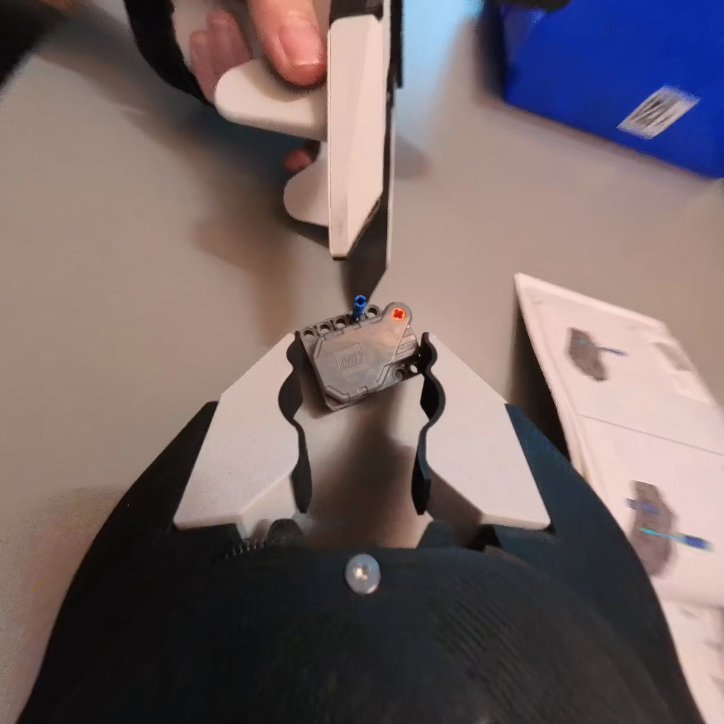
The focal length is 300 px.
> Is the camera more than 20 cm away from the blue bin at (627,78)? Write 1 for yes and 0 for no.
1
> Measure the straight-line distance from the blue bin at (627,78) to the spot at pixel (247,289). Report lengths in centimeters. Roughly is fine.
34 cm
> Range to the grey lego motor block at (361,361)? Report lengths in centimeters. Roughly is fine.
13 cm
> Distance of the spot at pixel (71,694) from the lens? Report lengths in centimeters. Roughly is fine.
4 cm
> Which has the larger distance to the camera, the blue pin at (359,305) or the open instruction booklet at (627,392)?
The open instruction booklet
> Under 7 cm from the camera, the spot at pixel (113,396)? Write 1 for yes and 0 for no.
0
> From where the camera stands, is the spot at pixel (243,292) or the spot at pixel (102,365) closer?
The spot at pixel (102,365)
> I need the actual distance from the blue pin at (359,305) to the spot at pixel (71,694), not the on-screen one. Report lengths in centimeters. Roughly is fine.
11 cm
